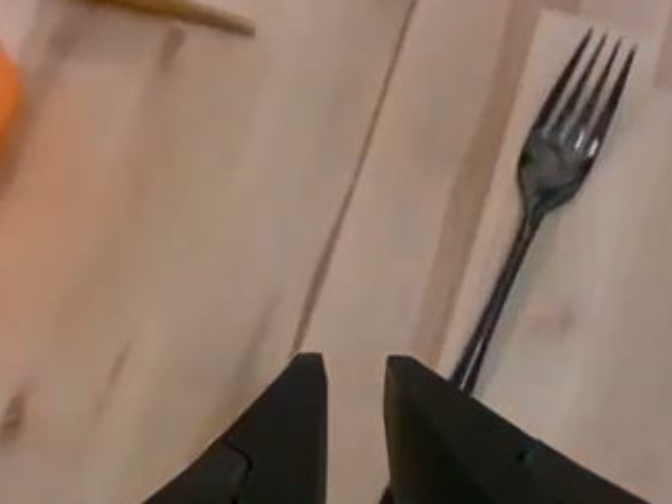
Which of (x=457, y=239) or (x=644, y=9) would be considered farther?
(x=644, y=9)

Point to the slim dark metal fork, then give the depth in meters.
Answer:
[536,198], 0.231 meters

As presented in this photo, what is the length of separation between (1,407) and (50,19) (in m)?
0.148

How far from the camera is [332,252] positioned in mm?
228

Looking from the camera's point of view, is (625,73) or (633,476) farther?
(625,73)

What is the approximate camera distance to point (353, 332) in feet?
0.725

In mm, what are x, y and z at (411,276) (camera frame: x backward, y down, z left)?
(-226, 8, -25)

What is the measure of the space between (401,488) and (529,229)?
0.496 ft

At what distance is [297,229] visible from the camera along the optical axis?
231 mm

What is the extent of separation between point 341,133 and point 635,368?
0.124 metres

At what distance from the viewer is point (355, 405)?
8.45 inches

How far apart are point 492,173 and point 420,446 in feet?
0.542

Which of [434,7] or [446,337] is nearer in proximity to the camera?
[446,337]

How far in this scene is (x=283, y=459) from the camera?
69 millimetres

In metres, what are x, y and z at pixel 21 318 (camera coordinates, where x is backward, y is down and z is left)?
(-0.225, 0.023, 0.108)

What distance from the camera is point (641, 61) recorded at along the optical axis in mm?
244

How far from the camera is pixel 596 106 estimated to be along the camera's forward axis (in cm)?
24.0

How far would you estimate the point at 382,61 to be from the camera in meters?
0.247
